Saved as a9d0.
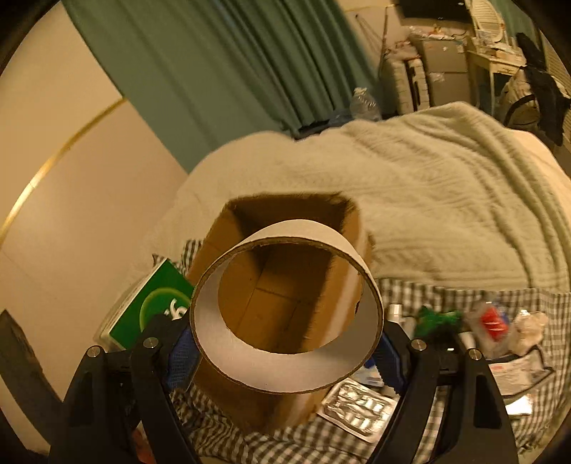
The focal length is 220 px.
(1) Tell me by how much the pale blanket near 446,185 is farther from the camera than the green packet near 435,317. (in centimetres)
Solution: roughly 10.8 cm
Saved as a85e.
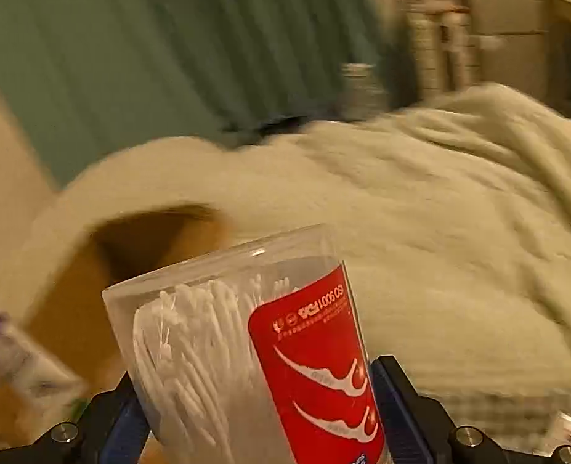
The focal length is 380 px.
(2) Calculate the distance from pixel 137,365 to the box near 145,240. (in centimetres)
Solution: roughly 33.8 cm
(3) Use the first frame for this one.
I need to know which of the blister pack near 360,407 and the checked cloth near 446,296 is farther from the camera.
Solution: the checked cloth
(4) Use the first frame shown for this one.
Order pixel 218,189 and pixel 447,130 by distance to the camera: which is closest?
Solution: pixel 447,130
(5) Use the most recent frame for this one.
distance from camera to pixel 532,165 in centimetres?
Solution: roughly 44.7 cm
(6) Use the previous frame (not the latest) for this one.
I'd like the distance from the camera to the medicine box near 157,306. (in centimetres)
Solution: roughly 19.6 cm
